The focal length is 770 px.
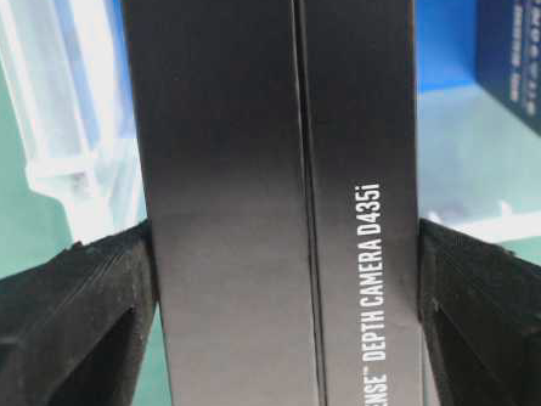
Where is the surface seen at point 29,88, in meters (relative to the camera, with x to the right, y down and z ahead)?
(-0.085, -0.040, 0.273)

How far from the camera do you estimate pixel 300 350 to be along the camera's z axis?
0.524 feet

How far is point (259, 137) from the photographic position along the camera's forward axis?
14.8 centimetres

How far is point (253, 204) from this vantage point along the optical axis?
151mm

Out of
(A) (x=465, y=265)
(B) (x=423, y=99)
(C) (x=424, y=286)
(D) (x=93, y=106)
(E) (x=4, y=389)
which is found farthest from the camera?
(B) (x=423, y=99)

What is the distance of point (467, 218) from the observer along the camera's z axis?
0.325m

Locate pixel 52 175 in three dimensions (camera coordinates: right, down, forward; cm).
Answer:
(-8.0, -1.0, 28.6)

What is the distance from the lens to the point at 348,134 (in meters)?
0.148

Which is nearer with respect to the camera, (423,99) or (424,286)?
(424,286)

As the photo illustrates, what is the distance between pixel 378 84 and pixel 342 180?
0.020m

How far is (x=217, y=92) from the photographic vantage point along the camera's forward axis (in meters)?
0.145

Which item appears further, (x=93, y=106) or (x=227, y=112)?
(x=93, y=106)

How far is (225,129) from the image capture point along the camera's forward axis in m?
0.147

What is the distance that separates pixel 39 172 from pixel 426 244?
18.2cm

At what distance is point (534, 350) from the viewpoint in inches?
3.81

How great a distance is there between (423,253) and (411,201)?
1.1 cm

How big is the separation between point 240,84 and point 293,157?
0.017 metres

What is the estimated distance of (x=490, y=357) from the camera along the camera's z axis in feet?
0.374

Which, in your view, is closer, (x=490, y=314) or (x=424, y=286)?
(x=490, y=314)

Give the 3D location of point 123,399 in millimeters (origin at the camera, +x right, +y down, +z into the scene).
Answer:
(-27, 36, 142)

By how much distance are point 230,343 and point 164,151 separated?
0.042 meters

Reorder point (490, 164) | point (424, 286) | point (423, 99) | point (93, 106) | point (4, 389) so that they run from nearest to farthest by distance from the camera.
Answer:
point (4, 389) < point (424, 286) < point (93, 106) < point (490, 164) < point (423, 99)

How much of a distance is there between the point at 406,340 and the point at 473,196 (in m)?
0.193
